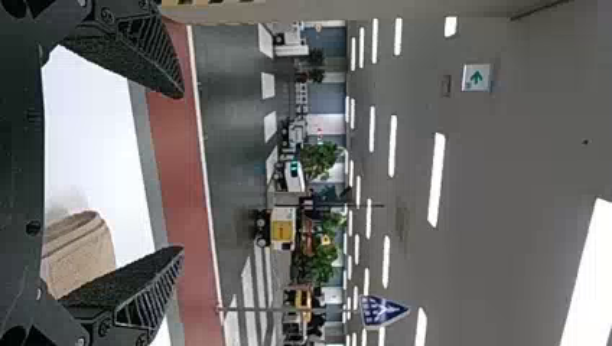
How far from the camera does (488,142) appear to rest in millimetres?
2903

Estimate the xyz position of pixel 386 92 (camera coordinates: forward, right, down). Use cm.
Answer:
(710.5, 181.8, -179.4)

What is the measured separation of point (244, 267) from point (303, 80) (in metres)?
11.04

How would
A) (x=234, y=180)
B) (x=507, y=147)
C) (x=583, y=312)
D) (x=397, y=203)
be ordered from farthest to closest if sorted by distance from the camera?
(x=397, y=203) → (x=234, y=180) → (x=507, y=147) → (x=583, y=312)

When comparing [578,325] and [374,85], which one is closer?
[578,325]

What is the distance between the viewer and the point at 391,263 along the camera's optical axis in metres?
6.54

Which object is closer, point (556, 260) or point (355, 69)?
point (556, 260)

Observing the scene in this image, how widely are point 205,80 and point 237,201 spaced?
1.80 meters

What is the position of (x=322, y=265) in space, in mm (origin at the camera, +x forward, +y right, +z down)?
(10367, 544, 3134)

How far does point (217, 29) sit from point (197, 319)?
3.14 metres

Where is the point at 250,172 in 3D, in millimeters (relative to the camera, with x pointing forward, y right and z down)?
(5265, -936, 10)

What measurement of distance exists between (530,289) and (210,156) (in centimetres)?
309.8

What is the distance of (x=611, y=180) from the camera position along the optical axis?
1689 mm

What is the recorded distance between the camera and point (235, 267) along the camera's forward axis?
425.0 centimetres

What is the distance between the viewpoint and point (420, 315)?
4.73 metres

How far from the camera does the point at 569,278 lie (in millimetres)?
1988

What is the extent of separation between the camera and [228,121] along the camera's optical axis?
13.273ft

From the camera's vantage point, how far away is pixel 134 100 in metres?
1.93

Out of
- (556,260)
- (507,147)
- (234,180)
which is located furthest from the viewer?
(234,180)

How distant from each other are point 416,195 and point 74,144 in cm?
510.2

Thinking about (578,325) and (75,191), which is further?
(578,325)

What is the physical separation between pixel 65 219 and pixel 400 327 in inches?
247.21

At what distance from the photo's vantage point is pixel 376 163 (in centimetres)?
821.9
